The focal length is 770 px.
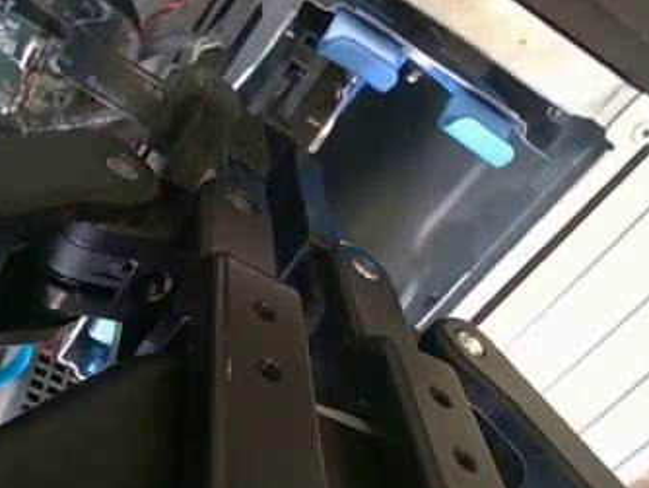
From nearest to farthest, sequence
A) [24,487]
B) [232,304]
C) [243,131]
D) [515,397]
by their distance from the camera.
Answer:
[24,487] < [232,304] < [515,397] < [243,131]

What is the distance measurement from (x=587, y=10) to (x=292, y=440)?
0.103 metres

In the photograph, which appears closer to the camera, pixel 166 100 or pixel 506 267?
pixel 166 100

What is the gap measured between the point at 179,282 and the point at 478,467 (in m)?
0.048

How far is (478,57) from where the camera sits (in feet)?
0.502

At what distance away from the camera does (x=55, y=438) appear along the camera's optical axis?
0.230 ft

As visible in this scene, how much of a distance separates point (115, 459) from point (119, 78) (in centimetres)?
5.6

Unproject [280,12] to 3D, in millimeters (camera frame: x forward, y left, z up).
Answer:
(157, 9, 48)

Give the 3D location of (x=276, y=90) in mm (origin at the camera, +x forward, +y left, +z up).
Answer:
(162, 10, 33)

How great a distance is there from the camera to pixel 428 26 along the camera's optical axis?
6.12 inches

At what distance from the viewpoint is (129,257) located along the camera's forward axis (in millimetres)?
104

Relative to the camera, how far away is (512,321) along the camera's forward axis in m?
0.407

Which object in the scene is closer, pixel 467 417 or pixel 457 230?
pixel 467 417

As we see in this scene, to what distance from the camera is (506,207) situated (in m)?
0.185

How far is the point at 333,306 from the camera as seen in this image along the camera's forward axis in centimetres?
11.8

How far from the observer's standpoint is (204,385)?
0.079 metres

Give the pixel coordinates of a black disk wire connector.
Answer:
[195,133]

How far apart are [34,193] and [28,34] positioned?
0.693ft
